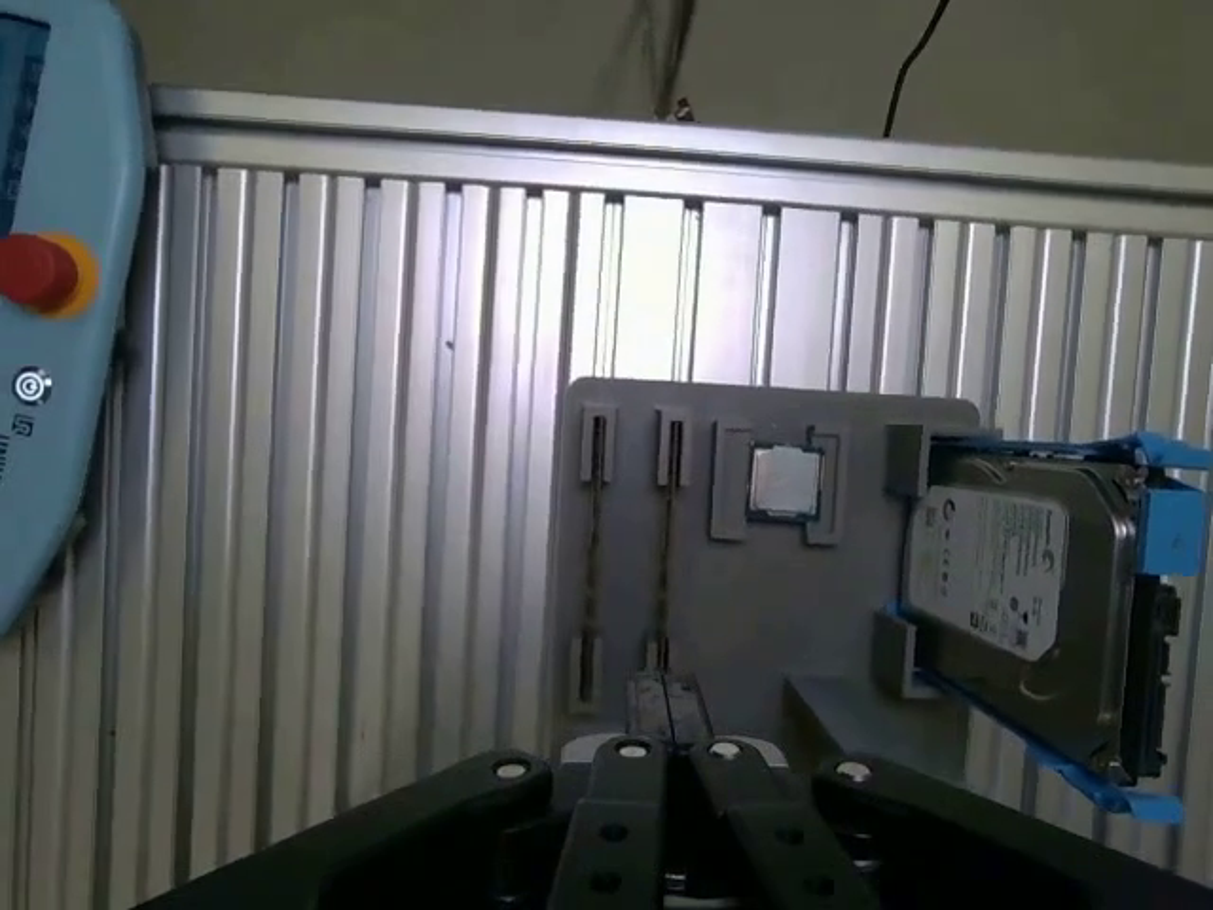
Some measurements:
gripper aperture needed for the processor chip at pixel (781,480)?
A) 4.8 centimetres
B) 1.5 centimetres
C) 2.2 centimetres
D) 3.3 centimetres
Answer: D) 3.3 centimetres
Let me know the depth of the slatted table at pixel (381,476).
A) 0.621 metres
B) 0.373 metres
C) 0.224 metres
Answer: B) 0.373 metres
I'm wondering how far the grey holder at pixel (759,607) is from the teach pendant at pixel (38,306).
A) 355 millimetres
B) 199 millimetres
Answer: A) 355 millimetres
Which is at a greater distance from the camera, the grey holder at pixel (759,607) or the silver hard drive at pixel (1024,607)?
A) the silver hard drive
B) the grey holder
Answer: B) the grey holder
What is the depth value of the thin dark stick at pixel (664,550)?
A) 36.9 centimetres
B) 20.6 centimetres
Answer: A) 36.9 centimetres
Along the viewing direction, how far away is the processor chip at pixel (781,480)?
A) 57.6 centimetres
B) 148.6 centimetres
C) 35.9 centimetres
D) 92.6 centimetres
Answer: C) 35.9 centimetres
